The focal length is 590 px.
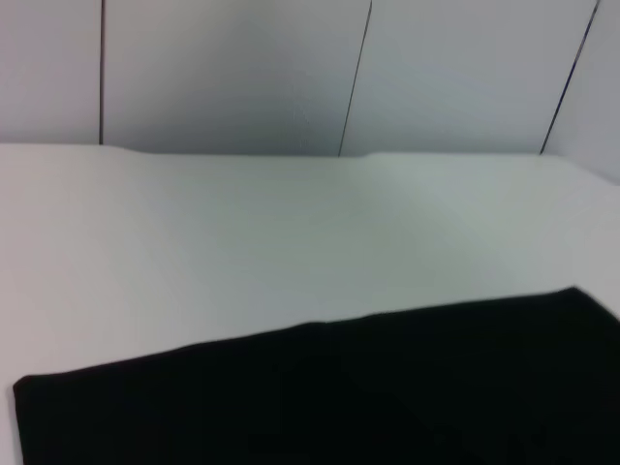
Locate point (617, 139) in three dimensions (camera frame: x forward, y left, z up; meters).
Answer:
(0.954, -0.503, 0.153)

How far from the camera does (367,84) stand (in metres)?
0.86

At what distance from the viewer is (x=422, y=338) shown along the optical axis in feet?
1.63

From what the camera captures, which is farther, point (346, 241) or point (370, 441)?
point (346, 241)

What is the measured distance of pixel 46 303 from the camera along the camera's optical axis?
1.501 feet

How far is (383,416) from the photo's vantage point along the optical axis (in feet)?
1.34

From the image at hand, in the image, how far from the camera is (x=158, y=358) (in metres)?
0.42

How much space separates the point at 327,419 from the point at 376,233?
1.010 feet

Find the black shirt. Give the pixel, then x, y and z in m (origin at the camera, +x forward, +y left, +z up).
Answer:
(387,397), at (0.425, -0.061, -0.117)

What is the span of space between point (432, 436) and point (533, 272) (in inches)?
12.30

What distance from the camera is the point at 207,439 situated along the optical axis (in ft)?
1.19

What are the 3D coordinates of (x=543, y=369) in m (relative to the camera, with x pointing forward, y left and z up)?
(0.488, -0.197, -0.110)

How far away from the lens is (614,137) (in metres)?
0.96

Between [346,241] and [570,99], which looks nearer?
[346,241]

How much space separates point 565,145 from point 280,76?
1.772ft

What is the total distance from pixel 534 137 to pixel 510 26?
0.719 feet

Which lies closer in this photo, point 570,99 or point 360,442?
point 360,442

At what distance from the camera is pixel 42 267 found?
0.50 metres
